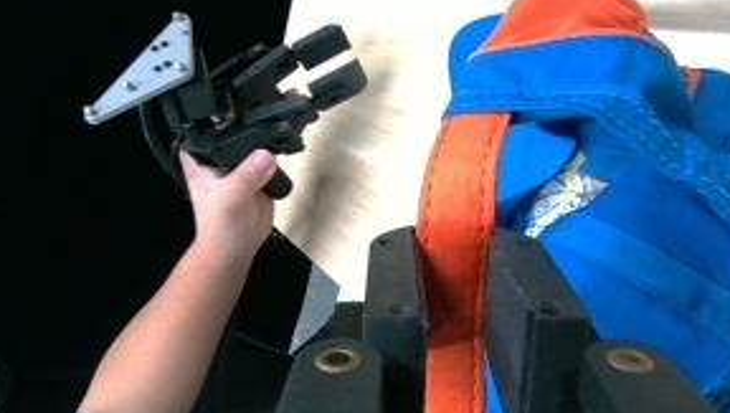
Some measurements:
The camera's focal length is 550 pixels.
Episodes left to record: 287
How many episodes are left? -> 287 episodes
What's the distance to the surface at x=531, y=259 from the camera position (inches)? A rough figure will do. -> About 4 inches
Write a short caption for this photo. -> A gripper grasps the orange strap of a blue fabric item as a hand holds a second gripper nearby.
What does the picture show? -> A black gripper holds an orange strap on a blue and orange fabric item, while a person's hand holds another black gripper device over a light tabletop.
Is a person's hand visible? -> Yes, on the left.
